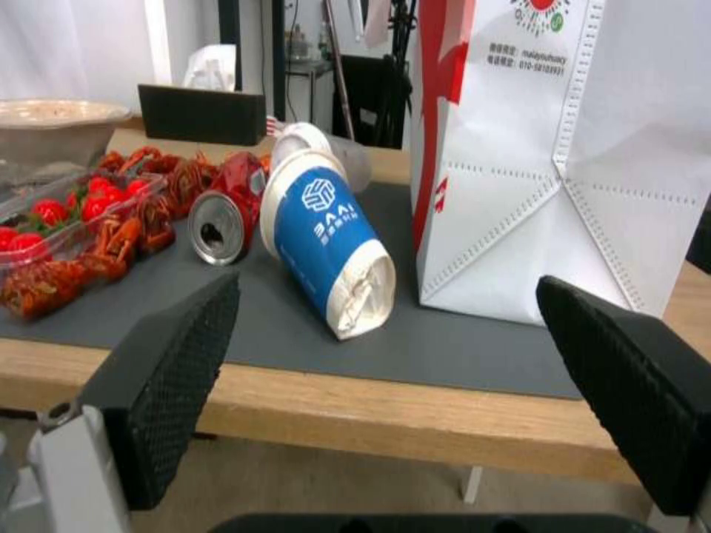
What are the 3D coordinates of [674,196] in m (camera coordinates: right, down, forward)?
(0.230, -0.040, 0.259)

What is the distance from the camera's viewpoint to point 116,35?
74.6 centimetres

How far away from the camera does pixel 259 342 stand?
26.8cm

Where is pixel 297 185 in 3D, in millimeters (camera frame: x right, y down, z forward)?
(-51, -53, 303)

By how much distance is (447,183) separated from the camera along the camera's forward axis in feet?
0.91

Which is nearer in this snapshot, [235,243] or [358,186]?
[235,243]

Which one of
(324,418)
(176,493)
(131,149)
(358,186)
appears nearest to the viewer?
(324,418)

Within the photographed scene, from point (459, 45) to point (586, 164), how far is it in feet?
0.38

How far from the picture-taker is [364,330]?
28.1 cm

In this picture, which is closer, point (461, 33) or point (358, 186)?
point (461, 33)

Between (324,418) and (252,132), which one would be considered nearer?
(324,418)

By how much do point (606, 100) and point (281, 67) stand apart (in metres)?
1.29

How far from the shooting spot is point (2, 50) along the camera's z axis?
0.81m

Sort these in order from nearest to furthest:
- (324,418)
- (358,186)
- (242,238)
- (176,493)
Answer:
(324,418) → (242,238) → (358,186) → (176,493)

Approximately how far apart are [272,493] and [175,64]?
2.908ft

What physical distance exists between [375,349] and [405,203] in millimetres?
295

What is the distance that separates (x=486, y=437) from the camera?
21.1 cm

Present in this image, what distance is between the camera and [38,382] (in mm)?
234

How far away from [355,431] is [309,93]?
6.148 feet

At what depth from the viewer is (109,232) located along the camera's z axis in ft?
1.06

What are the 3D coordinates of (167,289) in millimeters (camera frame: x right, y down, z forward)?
(-168, 14, 315)

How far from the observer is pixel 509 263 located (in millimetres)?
289

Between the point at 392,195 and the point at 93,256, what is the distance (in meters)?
0.38
